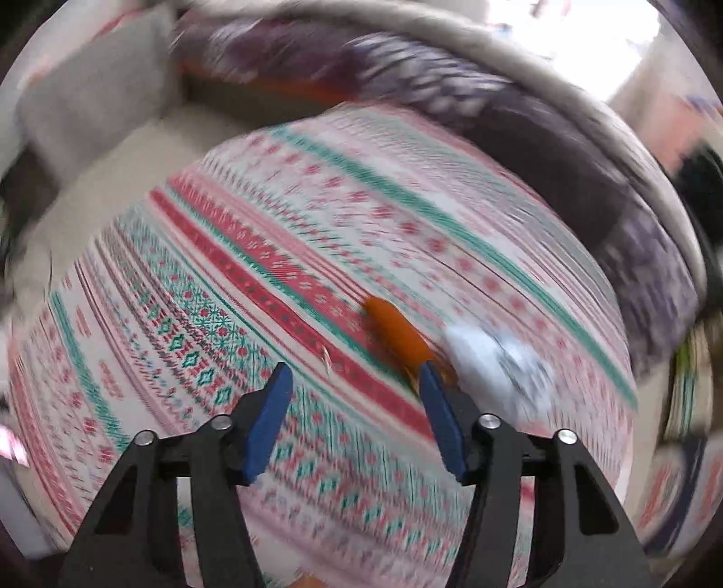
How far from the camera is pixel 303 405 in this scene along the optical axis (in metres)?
0.166

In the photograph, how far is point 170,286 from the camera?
186 millimetres

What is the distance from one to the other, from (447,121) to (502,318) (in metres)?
0.297

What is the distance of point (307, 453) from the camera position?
153 mm

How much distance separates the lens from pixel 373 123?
1.001 feet

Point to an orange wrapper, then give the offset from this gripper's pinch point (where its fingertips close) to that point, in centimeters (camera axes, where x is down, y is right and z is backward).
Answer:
[398, 337], offset (-1.1, 2.7, -4.5)

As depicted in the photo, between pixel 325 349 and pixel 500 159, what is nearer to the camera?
pixel 325 349

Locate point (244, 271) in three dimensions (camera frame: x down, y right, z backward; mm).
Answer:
(-22, -85, -200)

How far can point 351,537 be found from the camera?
0.130m

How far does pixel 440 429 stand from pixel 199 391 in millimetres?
153

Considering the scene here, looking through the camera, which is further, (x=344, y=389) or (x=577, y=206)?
(x=577, y=206)

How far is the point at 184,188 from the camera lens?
23.1 centimetres

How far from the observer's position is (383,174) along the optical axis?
254 mm

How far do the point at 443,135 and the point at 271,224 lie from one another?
0.878ft

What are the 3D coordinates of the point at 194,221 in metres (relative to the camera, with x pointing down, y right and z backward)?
(-0.071, -0.146, -0.215)

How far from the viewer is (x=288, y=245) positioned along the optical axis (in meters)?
0.214

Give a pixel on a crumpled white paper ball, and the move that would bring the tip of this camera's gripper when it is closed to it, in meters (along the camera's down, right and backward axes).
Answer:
[502,367], offset (0.007, 0.090, -0.021)

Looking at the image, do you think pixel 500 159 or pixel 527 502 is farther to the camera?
pixel 500 159

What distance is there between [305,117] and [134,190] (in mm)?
547
